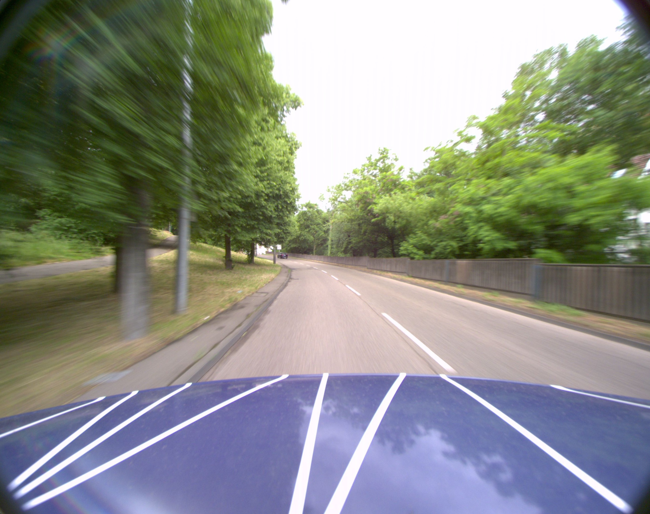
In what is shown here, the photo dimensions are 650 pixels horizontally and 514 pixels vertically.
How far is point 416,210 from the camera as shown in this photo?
51.4 ft

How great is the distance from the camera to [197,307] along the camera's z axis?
6.74m

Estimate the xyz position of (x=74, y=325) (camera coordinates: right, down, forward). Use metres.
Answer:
(-5.34, 1.39, 4.83)

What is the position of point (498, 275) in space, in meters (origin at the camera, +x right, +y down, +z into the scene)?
(5.32, 0.50, 7.06)

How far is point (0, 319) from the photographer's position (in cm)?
488

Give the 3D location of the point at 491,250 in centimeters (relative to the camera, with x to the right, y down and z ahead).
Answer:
(598, -32, 828)

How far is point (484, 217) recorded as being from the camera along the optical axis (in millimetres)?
8936

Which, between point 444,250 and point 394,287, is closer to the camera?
point 394,287

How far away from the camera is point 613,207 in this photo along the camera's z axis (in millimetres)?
6240

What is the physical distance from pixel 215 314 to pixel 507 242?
1128 cm

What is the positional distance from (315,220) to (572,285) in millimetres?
54532

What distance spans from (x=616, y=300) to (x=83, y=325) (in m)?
10.7

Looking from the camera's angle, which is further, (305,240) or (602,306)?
(305,240)

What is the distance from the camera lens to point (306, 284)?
13.8 meters

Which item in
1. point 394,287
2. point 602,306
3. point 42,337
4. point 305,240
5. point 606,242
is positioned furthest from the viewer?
point 305,240

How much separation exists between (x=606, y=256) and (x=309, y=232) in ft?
186

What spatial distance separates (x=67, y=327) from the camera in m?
4.72

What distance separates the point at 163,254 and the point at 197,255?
9.96ft

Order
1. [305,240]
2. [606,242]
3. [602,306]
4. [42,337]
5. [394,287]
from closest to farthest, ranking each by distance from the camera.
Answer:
[42,337]
[602,306]
[606,242]
[394,287]
[305,240]

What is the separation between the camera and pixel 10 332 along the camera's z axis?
428cm

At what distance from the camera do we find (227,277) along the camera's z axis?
13.7 metres

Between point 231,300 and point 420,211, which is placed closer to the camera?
point 231,300

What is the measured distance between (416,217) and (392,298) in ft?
30.0
